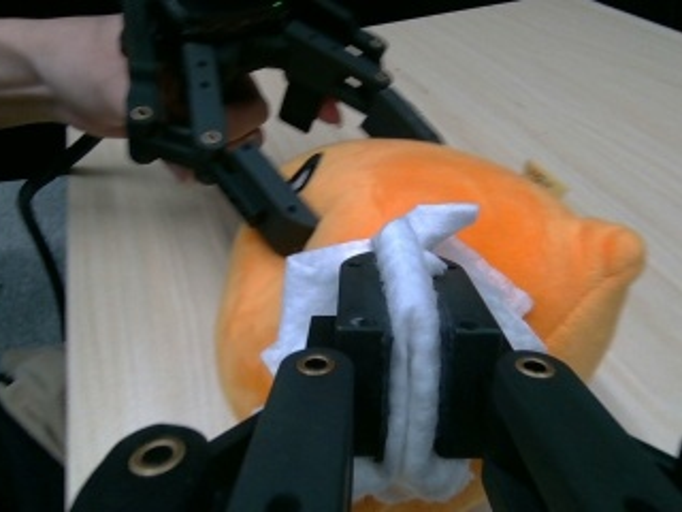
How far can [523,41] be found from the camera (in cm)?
47.4

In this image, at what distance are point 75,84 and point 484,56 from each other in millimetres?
373

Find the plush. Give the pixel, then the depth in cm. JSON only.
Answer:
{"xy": [550, 246], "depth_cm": 10.4}

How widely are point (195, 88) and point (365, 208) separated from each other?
0.075 meters

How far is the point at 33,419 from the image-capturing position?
290 mm

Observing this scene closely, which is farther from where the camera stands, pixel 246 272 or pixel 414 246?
pixel 246 272

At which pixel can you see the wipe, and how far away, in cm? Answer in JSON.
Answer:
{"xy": [412, 265], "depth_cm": 8.6}

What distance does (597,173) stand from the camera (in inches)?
11.98

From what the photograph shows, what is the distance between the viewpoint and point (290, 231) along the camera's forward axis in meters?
0.148

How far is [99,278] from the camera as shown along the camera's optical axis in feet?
0.829

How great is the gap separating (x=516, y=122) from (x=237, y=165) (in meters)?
0.276

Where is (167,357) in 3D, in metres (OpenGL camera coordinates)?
(-0.080, -0.047, -0.215)

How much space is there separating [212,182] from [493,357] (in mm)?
119

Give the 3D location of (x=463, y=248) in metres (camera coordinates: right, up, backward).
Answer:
(0.029, 0.002, -0.110)

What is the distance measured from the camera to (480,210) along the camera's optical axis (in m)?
0.121

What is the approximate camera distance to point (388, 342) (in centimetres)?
7.5

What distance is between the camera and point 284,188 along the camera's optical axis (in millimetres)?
150

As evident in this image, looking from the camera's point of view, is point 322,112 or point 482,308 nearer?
point 482,308

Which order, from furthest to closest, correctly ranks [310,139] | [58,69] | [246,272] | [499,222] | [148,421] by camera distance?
[310,139], [58,69], [148,421], [246,272], [499,222]
